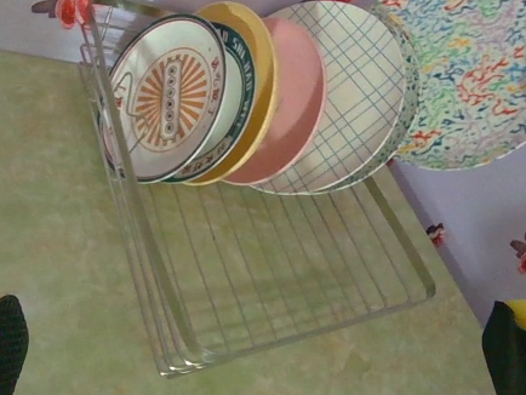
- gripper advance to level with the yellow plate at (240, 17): 42 cm.
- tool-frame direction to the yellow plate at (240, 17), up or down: Down.
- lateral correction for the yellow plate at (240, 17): Left 2 cm.
